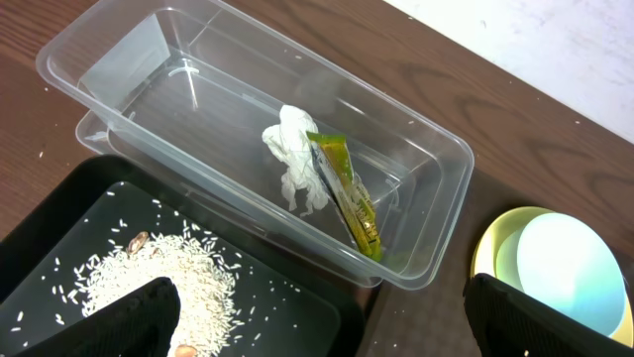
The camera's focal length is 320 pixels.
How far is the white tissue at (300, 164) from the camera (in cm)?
31.4
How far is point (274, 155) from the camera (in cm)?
32.2
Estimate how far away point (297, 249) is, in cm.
30.4
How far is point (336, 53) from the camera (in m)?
0.42
